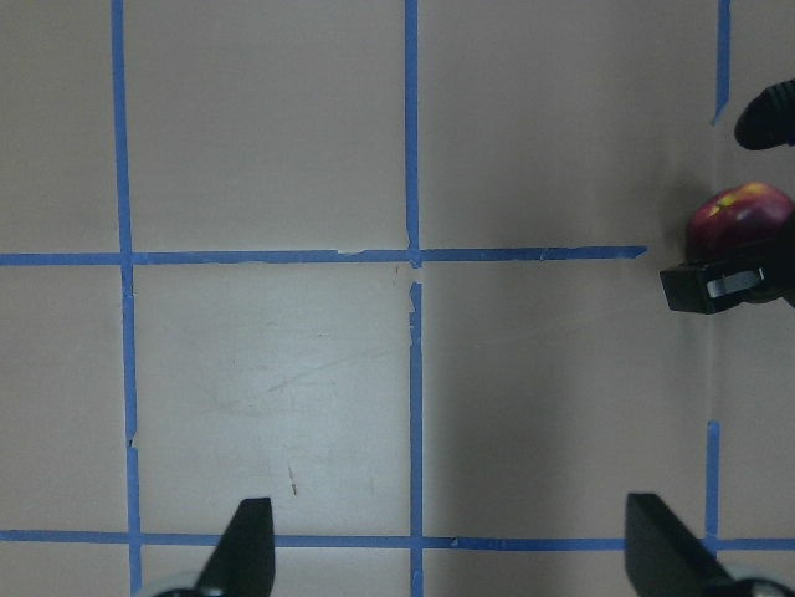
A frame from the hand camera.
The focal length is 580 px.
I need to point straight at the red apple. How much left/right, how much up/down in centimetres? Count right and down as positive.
22.1, -8.9
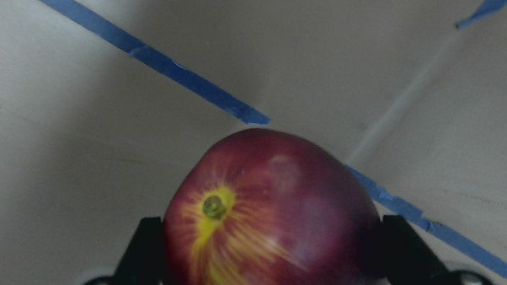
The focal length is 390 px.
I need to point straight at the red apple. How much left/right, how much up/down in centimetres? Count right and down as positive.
-0.3, -2.1
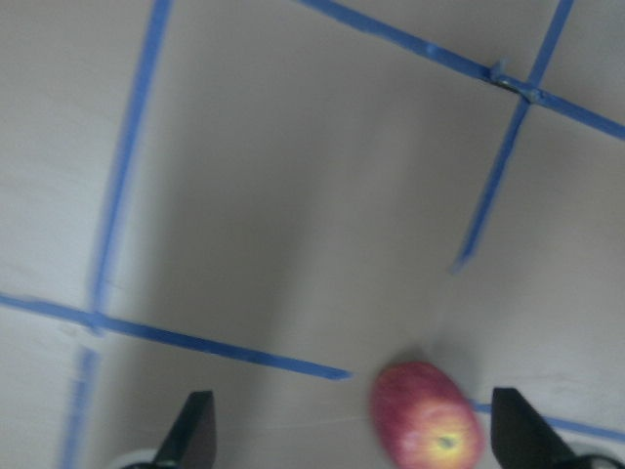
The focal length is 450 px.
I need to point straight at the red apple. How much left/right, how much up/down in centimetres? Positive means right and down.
5.8, 7.9
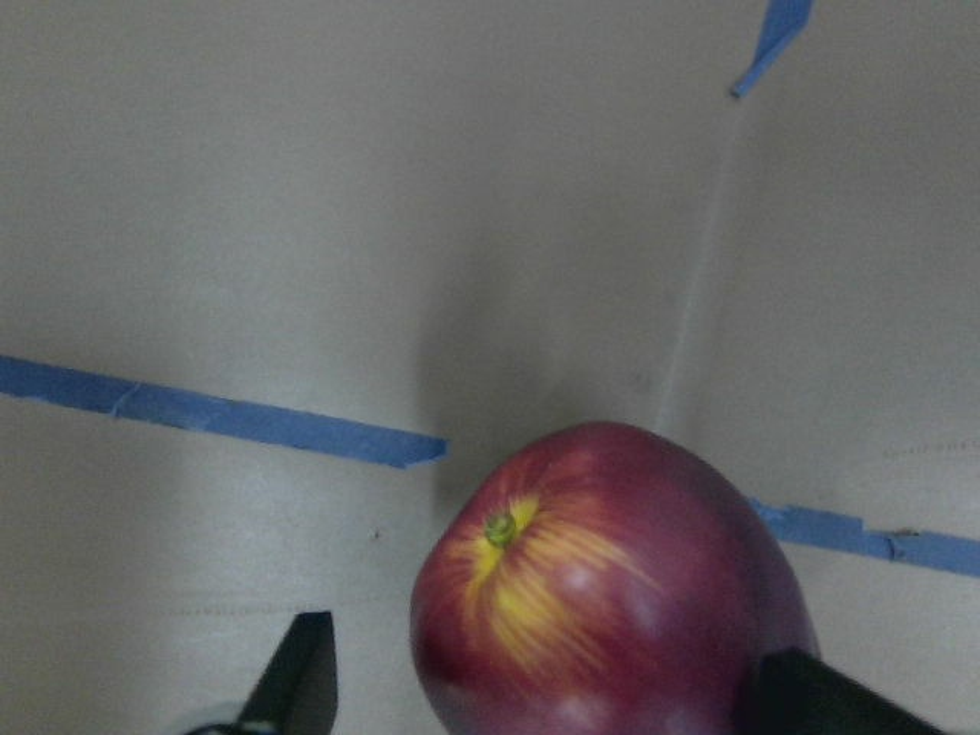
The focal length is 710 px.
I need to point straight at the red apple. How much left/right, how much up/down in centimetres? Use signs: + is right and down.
0.7, -2.4
